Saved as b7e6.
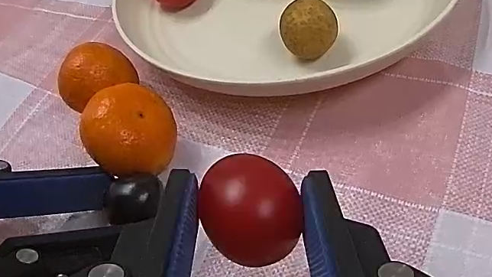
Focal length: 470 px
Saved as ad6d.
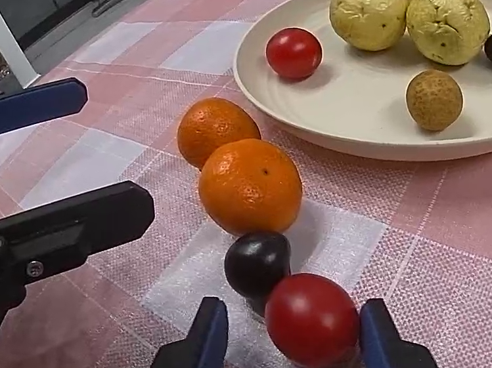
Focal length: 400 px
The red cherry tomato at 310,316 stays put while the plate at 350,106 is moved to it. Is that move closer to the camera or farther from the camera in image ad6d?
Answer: closer
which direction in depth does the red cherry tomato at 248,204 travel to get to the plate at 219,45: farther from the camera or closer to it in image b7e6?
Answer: farther
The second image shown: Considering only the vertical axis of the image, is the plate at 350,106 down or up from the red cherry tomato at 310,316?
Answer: up
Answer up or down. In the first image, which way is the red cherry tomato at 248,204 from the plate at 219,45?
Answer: down
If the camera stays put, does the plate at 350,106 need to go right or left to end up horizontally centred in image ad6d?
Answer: left
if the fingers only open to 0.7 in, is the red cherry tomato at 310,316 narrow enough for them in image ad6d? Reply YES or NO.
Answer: NO
